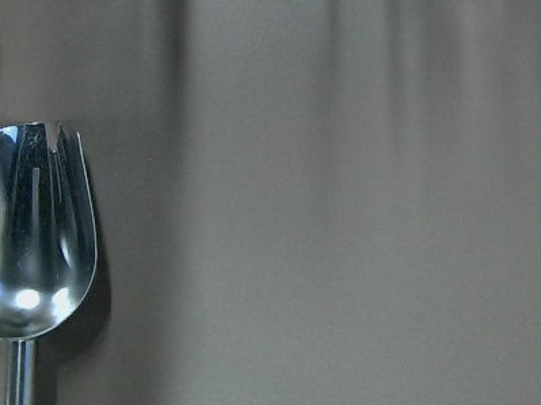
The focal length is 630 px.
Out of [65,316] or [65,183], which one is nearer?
[65,316]

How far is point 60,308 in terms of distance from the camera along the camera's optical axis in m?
0.40

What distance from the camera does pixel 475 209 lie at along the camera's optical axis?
0.44m

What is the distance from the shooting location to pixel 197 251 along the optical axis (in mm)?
439

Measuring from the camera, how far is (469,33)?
0.44 meters

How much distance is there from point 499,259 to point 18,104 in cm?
35.5

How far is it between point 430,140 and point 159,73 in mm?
198

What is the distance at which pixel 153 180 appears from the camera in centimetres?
44.1

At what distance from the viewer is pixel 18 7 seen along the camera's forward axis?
447mm

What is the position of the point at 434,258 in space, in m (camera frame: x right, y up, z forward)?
(0.113, -0.038, 0.436)

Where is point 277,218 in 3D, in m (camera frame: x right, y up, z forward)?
(0.005, -0.011, 0.439)

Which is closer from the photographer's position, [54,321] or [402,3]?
[54,321]

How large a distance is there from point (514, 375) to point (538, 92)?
19.7cm

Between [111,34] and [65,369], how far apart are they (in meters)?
0.24

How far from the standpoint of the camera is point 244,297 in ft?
1.44

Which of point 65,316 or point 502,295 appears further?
point 502,295

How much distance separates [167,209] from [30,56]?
14.9 centimetres

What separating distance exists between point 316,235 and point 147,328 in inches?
5.24

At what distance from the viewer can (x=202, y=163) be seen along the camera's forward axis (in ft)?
1.45

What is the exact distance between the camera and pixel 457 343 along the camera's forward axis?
434 mm

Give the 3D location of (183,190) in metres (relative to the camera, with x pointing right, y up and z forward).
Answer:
(-0.061, 0.009, 0.441)
